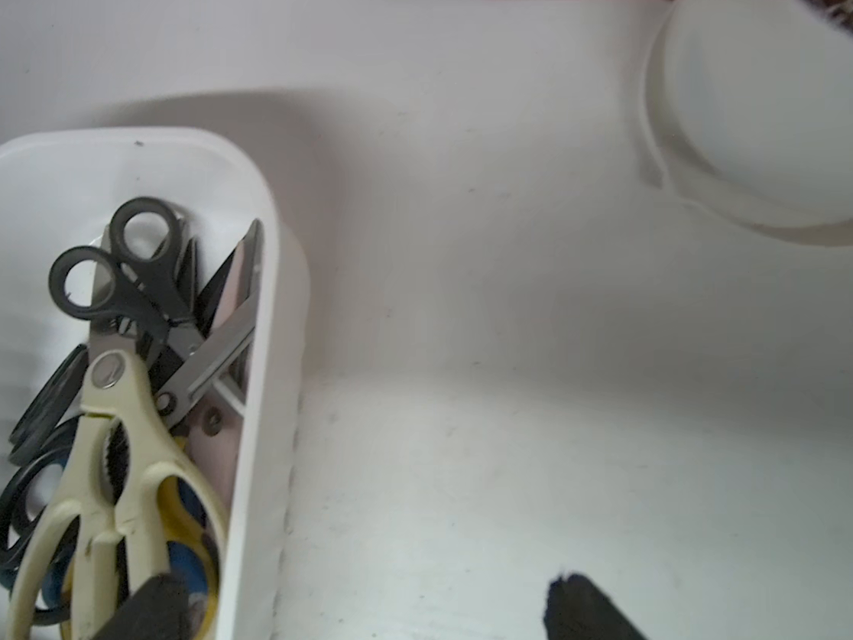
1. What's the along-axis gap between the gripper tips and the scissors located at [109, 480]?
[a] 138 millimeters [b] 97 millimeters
b
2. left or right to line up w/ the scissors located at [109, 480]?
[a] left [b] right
a
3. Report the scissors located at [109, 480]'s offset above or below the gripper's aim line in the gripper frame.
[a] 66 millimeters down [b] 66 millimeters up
a
